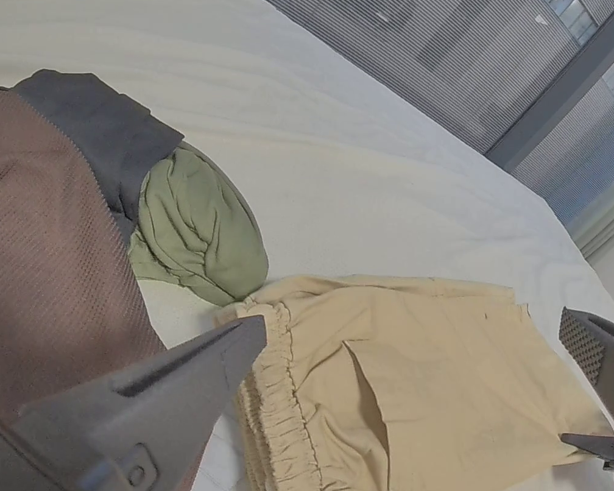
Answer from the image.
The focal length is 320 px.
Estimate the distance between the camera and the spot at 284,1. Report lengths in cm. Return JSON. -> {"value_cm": 92.5}
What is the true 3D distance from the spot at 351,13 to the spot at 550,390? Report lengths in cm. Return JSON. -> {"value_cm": 121.8}
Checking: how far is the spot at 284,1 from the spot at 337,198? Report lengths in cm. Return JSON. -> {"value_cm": 94.5}
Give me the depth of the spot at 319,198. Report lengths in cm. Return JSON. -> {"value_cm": 39.2}
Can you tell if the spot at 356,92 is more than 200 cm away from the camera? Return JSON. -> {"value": false}
